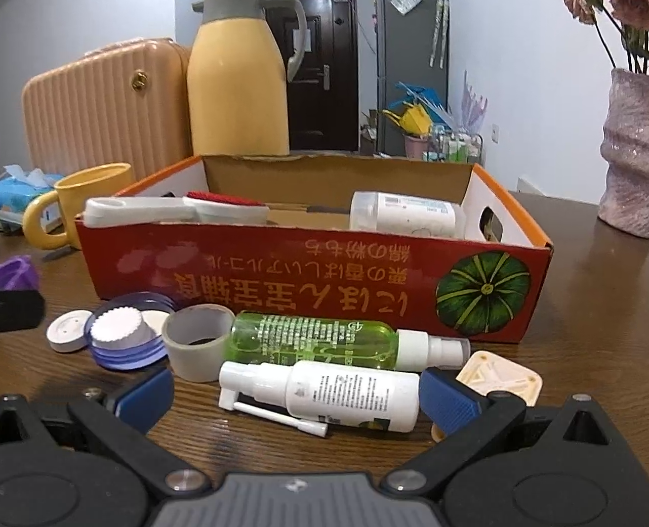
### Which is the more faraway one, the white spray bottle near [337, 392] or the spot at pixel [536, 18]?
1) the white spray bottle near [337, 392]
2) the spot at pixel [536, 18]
2

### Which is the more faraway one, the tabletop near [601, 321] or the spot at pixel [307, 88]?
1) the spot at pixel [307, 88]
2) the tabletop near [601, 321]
1

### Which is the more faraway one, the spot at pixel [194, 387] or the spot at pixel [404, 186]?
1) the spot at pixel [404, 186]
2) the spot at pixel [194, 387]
1

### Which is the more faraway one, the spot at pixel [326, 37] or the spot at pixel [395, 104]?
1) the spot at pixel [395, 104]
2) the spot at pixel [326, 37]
2

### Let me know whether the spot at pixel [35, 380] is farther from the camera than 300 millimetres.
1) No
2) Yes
1

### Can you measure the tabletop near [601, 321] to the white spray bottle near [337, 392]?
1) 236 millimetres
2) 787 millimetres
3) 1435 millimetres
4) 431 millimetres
1

